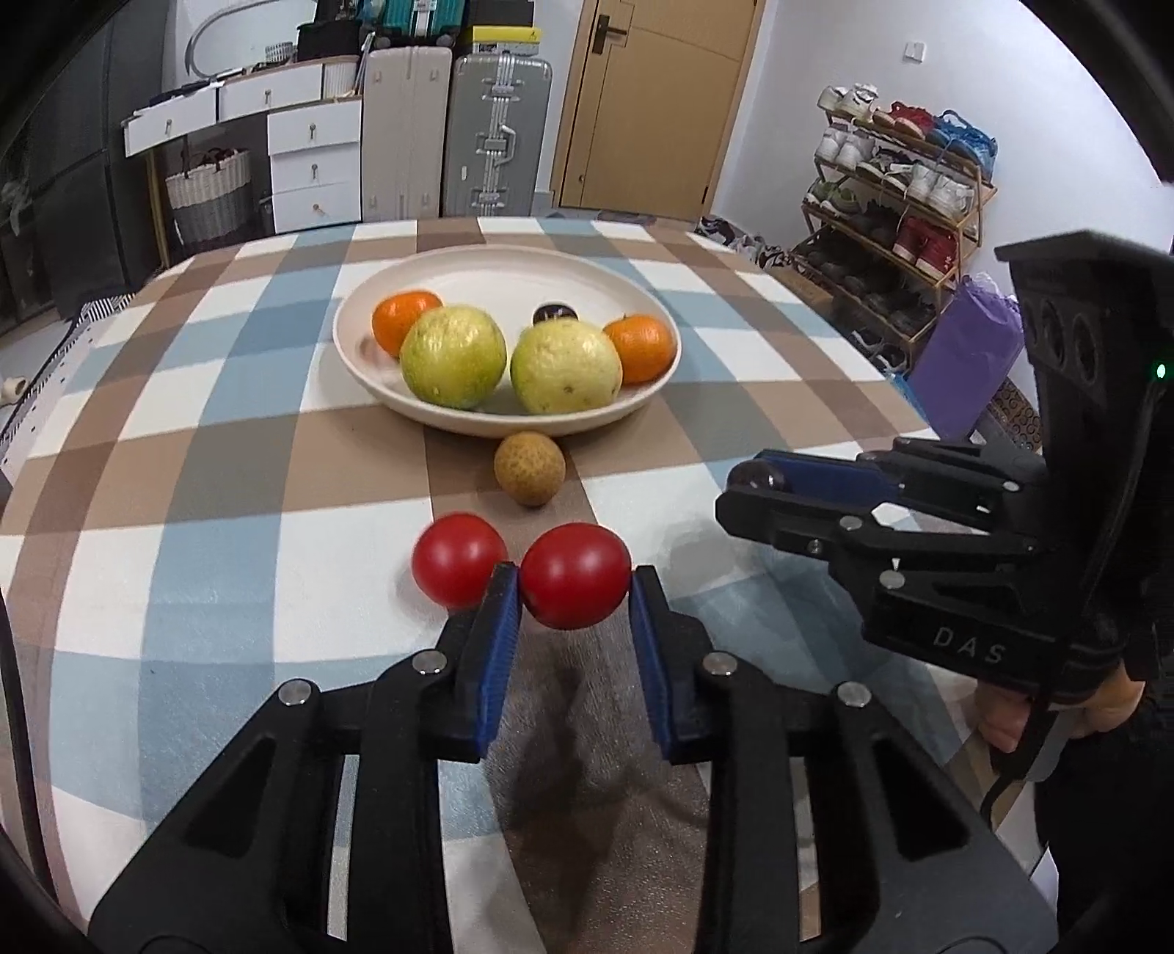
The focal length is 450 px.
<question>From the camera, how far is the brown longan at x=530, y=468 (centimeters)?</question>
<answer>approx. 16.9 cm</answer>
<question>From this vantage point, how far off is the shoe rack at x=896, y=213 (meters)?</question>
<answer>approx. 1.078 m</answer>
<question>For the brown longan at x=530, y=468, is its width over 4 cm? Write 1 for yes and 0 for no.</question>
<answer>0</answer>
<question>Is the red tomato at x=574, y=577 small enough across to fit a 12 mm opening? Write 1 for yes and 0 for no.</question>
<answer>0</answer>
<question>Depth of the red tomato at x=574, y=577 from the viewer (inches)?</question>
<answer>approx. 4.3 in</answer>
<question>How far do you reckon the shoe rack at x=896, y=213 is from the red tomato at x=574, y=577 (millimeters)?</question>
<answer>approx. 1705 mm</answer>
